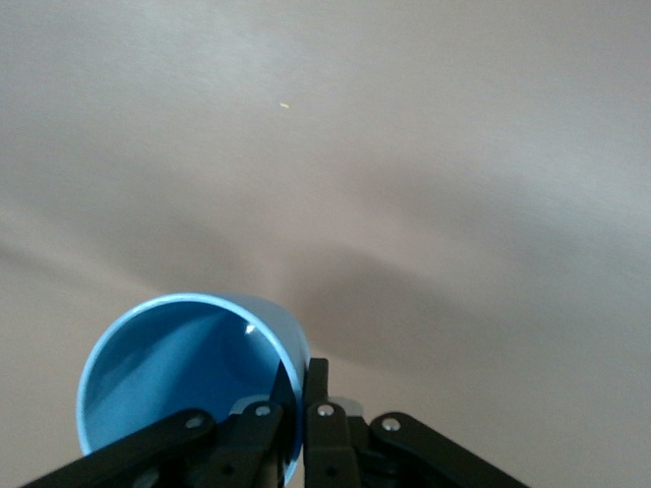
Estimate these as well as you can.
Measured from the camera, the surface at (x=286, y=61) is 25.1 cm away.
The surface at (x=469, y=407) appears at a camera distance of 31.8 cm.
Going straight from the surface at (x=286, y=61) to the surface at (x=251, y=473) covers 23.6 cm.
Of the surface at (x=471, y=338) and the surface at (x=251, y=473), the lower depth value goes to the surface at (x=251, y=473).
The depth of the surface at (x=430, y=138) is 25.8 cm.
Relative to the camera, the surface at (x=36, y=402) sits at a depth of 35.3 cm.
